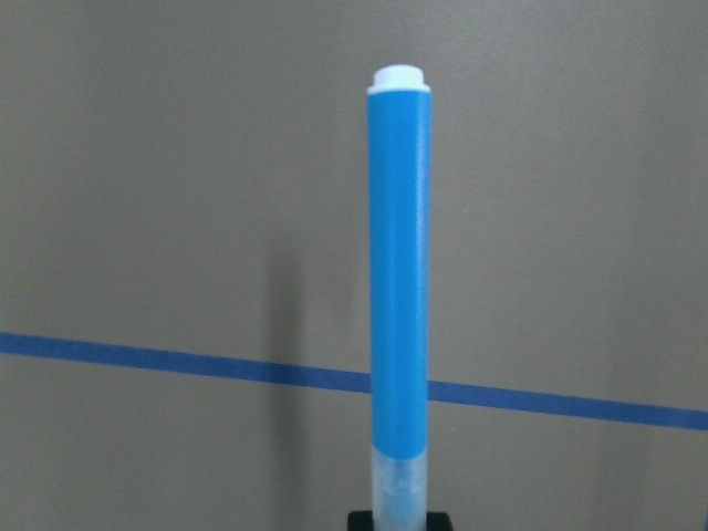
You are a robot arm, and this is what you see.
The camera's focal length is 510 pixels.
depth of the spot at (560, 408)	258mm
the spot at (391, 239) z-depth	117mm
the spot at (222, 77) depth	236mm
depth to the spot at (662, 437)	262mm
camera-nearest of the spot at (128, 490) and the spot at (423, 389)	the spot at (423, 389)
measured depth of the spot at (356, 262)	246mm
